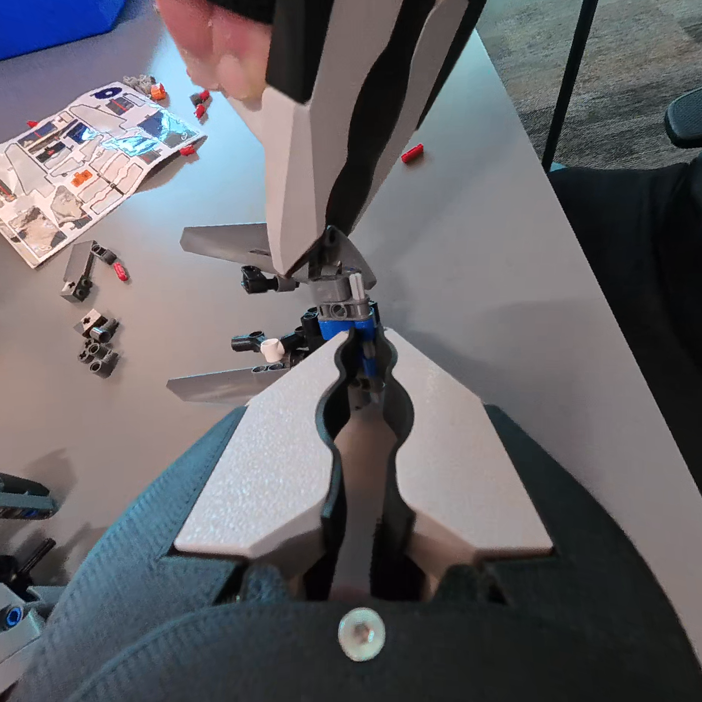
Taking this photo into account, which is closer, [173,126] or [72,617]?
[72,617]

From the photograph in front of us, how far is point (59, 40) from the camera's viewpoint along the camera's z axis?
0.451 metres

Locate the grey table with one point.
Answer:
(476, 262)

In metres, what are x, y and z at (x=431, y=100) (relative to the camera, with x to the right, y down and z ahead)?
(0.031, -0.092, 0.145)

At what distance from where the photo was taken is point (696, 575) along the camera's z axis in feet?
0.395

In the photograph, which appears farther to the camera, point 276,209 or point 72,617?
point 276,209

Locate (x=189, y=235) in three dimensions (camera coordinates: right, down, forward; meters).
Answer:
(-0.070, -0.050, 0.174)

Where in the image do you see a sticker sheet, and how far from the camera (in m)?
(70,165), 0.322 m

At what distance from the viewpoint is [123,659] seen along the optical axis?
0.046m

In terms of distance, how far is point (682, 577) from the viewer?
4.76 inches

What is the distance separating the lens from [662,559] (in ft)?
0.409

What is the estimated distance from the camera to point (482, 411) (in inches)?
3.57

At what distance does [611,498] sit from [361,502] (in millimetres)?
97

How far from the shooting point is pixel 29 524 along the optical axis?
0.187 m

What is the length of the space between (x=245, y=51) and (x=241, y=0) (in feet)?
0.042

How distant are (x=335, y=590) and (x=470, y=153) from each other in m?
0.249

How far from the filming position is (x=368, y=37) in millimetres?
103

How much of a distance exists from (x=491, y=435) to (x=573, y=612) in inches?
1.46

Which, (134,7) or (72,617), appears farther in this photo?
(134,7)
